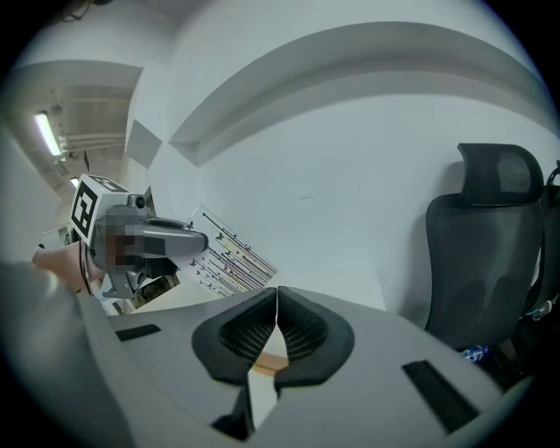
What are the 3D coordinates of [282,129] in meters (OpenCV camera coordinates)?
(0.011, -0.325, 0.406)

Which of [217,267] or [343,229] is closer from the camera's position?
[217,267]

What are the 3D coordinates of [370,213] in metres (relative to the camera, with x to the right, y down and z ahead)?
(0.280, -0.028, 0.357)

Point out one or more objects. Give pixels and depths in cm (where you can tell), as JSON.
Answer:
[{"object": "card", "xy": [228, 259], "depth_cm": 15.6}, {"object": "tan strip", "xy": [270, 360]}]

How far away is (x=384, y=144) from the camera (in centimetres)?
28.6

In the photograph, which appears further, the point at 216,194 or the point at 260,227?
the point at 216,194

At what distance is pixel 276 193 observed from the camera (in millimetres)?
486

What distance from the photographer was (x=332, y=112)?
32.2 centimetres

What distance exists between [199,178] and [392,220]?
2.982ft

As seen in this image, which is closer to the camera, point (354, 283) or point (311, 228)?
point (354, 283)

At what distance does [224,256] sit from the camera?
154mm

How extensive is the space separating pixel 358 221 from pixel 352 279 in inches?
7.55

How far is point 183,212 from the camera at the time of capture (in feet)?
1.964

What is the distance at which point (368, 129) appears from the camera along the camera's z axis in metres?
0.292

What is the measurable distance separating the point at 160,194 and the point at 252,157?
0.569m

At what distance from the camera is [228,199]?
0.606 meters

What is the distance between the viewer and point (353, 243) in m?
0.404

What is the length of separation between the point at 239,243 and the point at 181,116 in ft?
2.185
